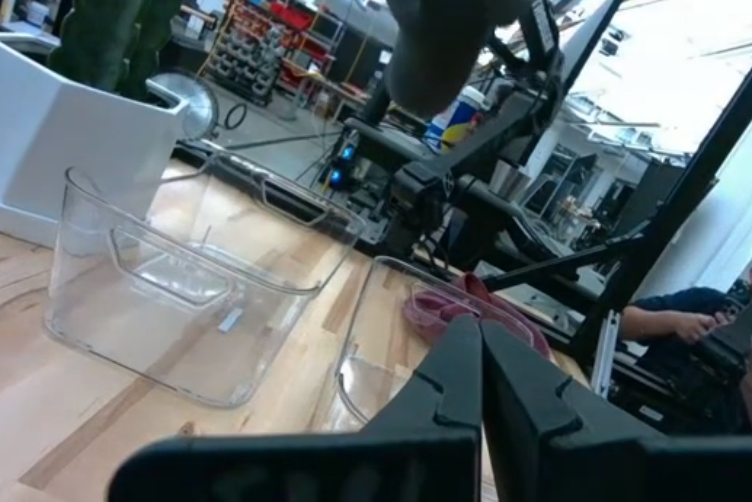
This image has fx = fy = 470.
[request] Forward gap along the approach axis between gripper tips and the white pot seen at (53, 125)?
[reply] Along the gripper's pointing direction, the white pot seen at (53, 125) lies ahead of the fingertips by 26.9 cm.
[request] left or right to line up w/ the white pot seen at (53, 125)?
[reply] Relative to the end effector, the white pot seen at (53, 125) falls on the left.
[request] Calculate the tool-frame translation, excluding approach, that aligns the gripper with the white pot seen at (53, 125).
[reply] The sideways and vertical offset from the gripper's axis to the white pot seen at (53, 125) is 30.6 cm left and 2.7 cm up.
